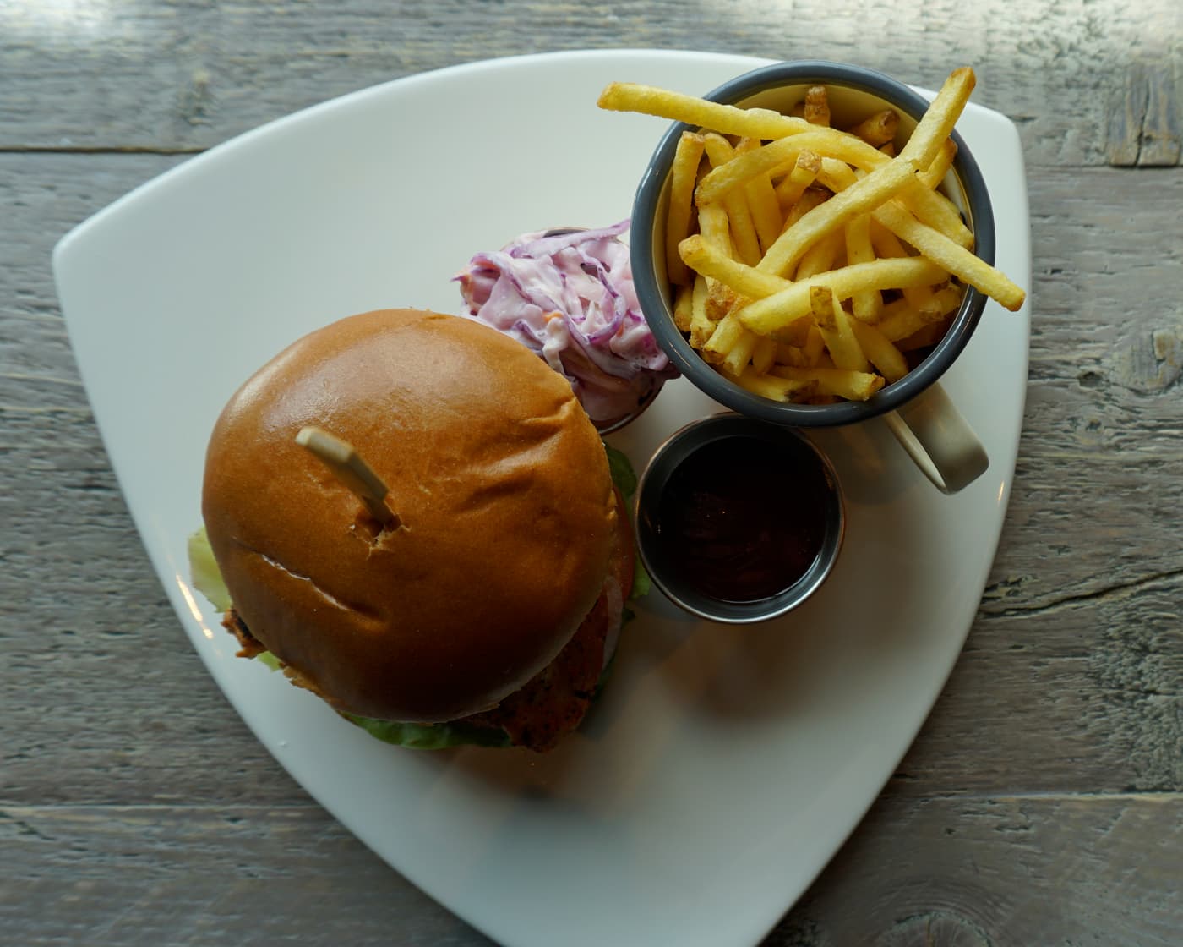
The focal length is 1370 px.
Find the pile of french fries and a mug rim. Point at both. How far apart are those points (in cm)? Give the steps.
Pile of french fries: pixel (815, 242), depth ≈ 32.5 cm
Mug rim: pixel (662, 304), depth ≈ 34.4 cm
Offset in the image plane ≈ 3.8 cm
Depth offset = 34.4 − 32.5 = 1.9 cm
Total distance = √(offset in the image plane² + depth offset²) = √(3.8² + 1.9²) = 4.2 cm
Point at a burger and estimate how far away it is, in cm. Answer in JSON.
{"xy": [449, 544], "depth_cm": 32.4}
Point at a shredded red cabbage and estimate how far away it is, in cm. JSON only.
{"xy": [574, 315], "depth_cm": 37.5}
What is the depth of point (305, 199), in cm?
42.4
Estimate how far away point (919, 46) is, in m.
0.440
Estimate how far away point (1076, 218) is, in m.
0.439
